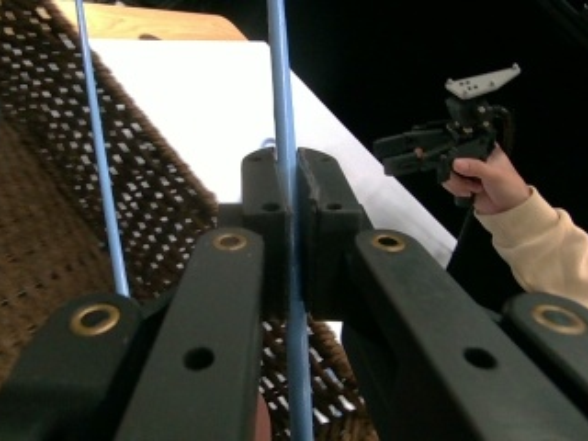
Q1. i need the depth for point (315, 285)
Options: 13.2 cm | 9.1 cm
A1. 9.1 cm

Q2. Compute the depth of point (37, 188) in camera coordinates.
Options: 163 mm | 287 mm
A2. 287 mm

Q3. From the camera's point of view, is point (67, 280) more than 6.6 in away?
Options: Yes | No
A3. Yes

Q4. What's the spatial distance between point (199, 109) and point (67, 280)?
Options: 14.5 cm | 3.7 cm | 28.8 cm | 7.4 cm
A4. 28.8 cm

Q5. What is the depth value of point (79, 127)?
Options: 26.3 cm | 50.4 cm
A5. 26.3 cm

